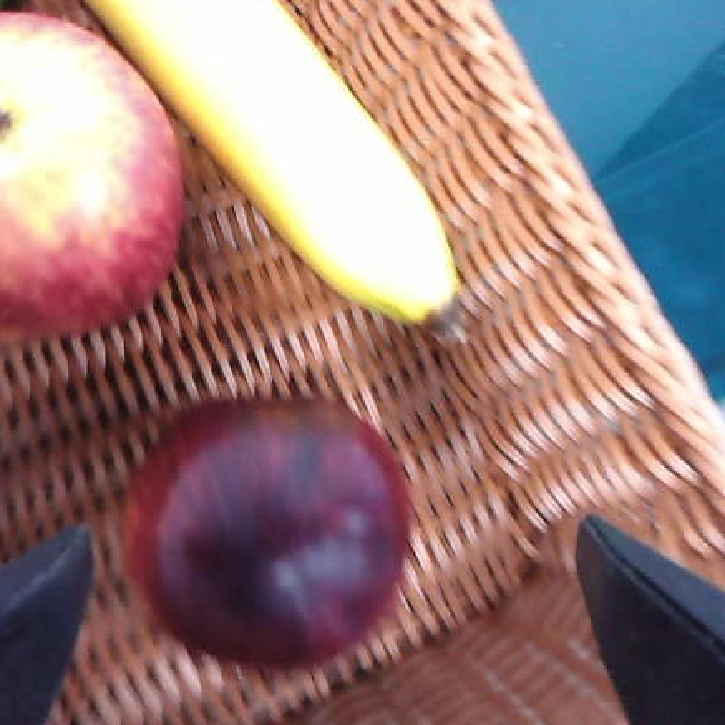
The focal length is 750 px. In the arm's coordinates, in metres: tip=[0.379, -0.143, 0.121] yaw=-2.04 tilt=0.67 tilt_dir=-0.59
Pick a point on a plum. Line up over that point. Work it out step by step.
Plum: at (267, 528)
Spot straight below the gripper: (333, 550)
Gap right in the image ≈ -0.012 m
Gap up in the image ≈ 0.004 m
Image right, in the arm's axes = (cos(yaw), sin(yaw)) = (cos(-2.04), sin(-2.04)) = (-0.452, -0.892)
Image up, in the arm's axes = (-sin(yaw), cos(yaw)) = (0.892, -0.452)
Move = gap right × image right + gap up × image up = -0.012 × (-0.452, -0.892) + 0.004 × (0.892, -0.452) = (0.009, 0.009) m
Goal = tip + move = (0.379, -0.143) + (0.009, 0.009) = (0.388, -0.134) m
Length of the move = √(0.009² + 0.009²) = 0.013 m
Lined up before the move (within 0.02 m)? 0.013 < 0.02, so yes
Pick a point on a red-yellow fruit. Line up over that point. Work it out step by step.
Red-yellow fruit: at (12, 168)
Spot straight below the gripper: (333, 550)
Gap right in the image ≈ -0.062 m
Gap up in the image ≈ 0.072 m
Image right, in the arm's axes = (cos(yaw), sin(yaw)) = (cos(-2.04), sin(-2.04)) = (-0.452, -0.892)
Image up, in the arm's axes = (-sin(yaw), cos(yaw)) = (0.892, -0.452)
Move = gap right × image right + gap up × image up = -0.062 × (-0.452, -0.892) + 0.072 × (0.892, -0.452) = (0.092, 0.023) m
Goal = tip + move = (0.379, -0.143) + (0.092, 0.023) = (0.471, -0.120) m
Length of the move = √(0.092² + 0.023²) = 0.095 m
Lined up before the move (within 0.02 m)? 0.095 ≥ 0.02, so no
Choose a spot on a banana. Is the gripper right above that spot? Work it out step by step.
Banana: at (277, 128)
Spot straight below the gripper: (333, 550)
Gap right in the image ≈ -0.011 m
Gap up in the image ≈ 0.102 m
Image right, in the arm's axes = (cos(yaw), sin(yaw)) = (cos(-2.04), sin(-2.04)) = (-0.452, -0.892)
Image up, in the arm's axes = (-sin(yaw), cos(yaw)) = (0.892, -0.452)
Move = gap right × image right + gap up × image up = -0.011 × (-0.452, -0.892) + 0.102 × (0.892, -0.452) = (0.096, -0.036) m
Goal = tip + move = (0.379, -0.143) + (0.096, -0.036) = (0.475, -0.179) m
Length of the move = √(0.096² + (-0.036)²) = 0.103 m
Lined up (within 0.02 m)? 0.103 ≥ 0.02, so no
